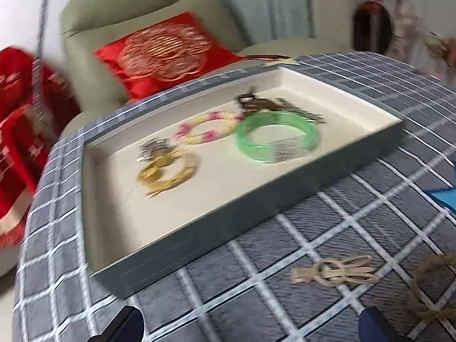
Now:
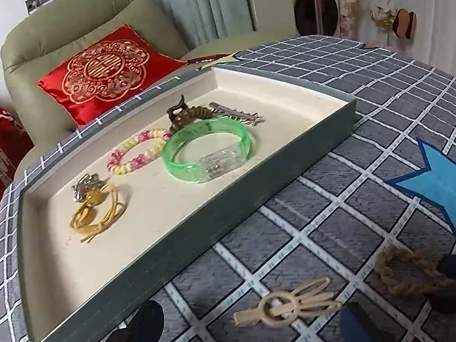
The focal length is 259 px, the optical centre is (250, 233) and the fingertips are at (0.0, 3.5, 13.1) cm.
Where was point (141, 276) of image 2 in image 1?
[206, 230]
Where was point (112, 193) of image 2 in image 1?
[182, 158]
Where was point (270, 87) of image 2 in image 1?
[330, 94]
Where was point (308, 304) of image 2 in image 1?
[353, 273]
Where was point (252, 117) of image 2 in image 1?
[314, 116]
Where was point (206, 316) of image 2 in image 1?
[265, 271]
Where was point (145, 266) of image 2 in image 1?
[212, 222]
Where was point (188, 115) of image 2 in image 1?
[257, 104]
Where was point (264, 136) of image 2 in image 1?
[325, 135]
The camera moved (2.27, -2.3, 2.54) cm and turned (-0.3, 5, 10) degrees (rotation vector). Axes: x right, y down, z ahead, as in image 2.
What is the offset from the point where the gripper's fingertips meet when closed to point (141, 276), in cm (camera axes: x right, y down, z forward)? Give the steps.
In image 1: (206, 230)
Lens distortion: too large to triangulate
Estimated depth ≈ 12.8 cm
Right of the camera ≈ -5.8 cm
Down from the camera ≈ 2.2 cm
From the fingertips = (right, down, depth) − fingertips = (-5.8, 2.2, 12.8) − (0.0, 3.5, 13.1) = (-5.8, -1.3, -0.3) cm
Between the fingers? no
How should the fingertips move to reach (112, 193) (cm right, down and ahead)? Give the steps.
In image 1: (182, 158)
Lens distortion: too large to triangulate
Estimated depth ≈ 19.0 cm
Right of the camera ≈ -11.4 cm
Down from the camera ≈ -3.4 cm
From the fingertips = (right, down, depth) − fingertips = (-11.4, -3.4, 19.0) − (0.0, 3.5, 13.1) = (-11.4, -6.9, 5.9) cm
Between the fingers? no
